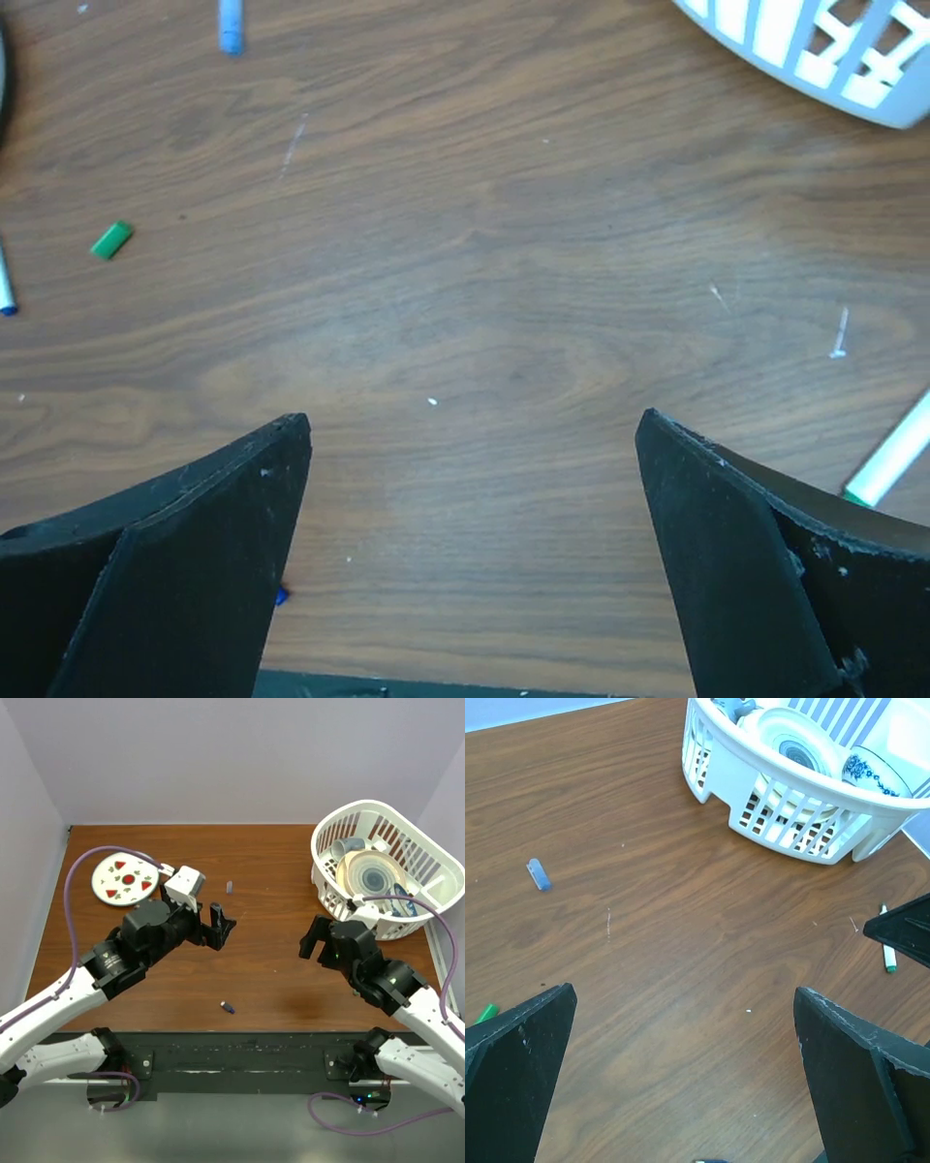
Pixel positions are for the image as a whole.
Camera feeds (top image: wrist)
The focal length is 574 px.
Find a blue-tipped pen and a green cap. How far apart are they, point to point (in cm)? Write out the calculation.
Blue-tipped pen: at (7, 283), depth ≈ 45.3 cm
Green cap: at (111, 240), depth ≈ 41.3 cm
Difference in the image plane ≈ 11.3 cm
Depth difference = 45.3 - 41.3 = 4.0 cm
Total distance = sqrt(difference in the image plane^2 + depth difference^2) = sqrt(11.3^2 + 4.0^2) = 12.0 cm
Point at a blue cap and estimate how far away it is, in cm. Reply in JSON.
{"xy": [230, 26], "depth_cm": 38.4}
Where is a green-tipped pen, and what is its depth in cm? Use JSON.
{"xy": [887, 459], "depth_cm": 26.0}
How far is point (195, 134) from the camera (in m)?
0.40
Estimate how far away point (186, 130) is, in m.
0.40
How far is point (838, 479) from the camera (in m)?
0.27
